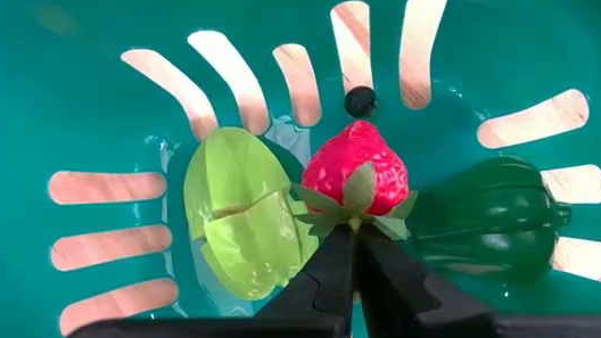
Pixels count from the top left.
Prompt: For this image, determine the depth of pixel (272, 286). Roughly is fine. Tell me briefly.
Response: From the lens, pixel (272, 286) is about 14 centimeters away.

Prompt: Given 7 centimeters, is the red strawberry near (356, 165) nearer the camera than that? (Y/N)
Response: N

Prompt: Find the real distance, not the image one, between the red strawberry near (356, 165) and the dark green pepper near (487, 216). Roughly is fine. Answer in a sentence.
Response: The red strawberry near (356, 165) and the dark green pepper near (487, 216) sit about 6 centimeters from each other.

